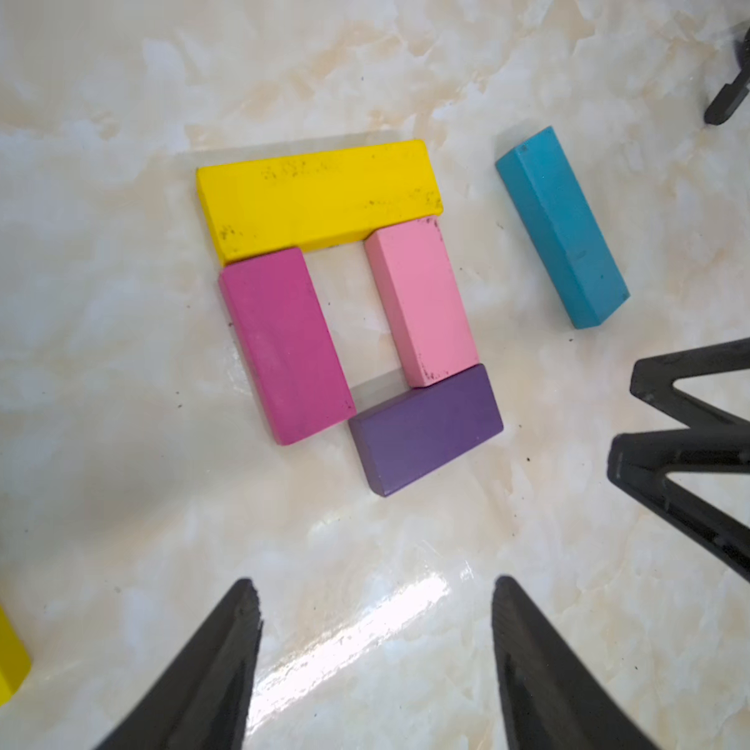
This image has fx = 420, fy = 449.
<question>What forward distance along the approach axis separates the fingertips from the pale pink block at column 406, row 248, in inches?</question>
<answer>4.1in</answer>
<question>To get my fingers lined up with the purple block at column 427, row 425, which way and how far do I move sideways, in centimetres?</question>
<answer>right: 1.9cm</answer>
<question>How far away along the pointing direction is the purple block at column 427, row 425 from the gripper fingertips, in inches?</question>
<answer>2.9in</answer>
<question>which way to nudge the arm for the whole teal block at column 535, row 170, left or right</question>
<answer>right</answer>
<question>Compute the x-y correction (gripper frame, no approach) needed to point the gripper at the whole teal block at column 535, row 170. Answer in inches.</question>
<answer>right: 2.9in, then up: 3.0in</answer>
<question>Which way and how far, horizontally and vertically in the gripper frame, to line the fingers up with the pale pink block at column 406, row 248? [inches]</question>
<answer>right: 0.4in, then up: 2.1in</answer>
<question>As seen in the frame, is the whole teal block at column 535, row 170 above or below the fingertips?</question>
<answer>above</answer>
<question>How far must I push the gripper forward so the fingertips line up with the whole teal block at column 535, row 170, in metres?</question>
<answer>0.150m</answer>
